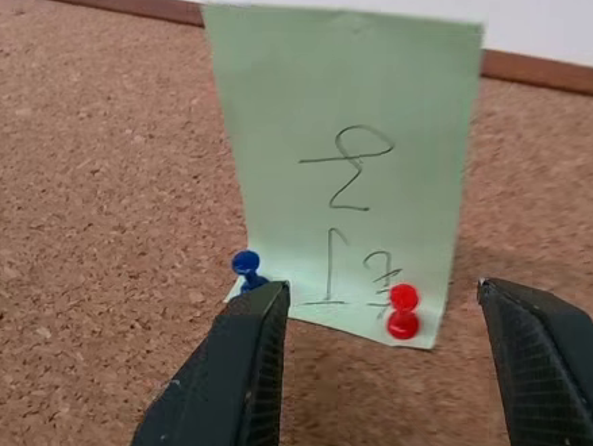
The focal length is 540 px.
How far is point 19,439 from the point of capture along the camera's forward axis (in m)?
0.11

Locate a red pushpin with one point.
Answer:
(404, 308)

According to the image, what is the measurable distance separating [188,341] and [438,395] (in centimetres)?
5.6

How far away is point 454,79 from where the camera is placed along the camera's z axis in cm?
9.3

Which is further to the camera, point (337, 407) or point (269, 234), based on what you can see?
point (269, 234)

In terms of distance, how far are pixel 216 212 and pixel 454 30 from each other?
0.08m

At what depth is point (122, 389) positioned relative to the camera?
0.368 ft

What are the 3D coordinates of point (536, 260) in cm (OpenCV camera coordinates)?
(6.0, 0.9, 12.6)

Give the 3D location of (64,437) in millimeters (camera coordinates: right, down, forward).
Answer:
(-46, 43, 106)

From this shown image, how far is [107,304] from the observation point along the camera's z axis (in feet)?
0.43

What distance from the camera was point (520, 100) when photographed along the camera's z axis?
0.18 m

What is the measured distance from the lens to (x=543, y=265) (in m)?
0.12

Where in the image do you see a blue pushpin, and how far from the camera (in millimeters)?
[246, 265], 119 millimeters

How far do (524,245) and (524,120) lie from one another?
5.7 centimetres

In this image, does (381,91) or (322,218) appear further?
(322,218)

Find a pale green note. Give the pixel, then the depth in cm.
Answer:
[345,156], 11.0 cm

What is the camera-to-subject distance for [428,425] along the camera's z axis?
0.10 metres

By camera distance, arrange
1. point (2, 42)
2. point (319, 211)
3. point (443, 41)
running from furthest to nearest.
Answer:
point (2, 42), point (319, 211), point (443, 41)

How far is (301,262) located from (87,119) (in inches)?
4.30

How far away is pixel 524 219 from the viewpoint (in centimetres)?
13.7
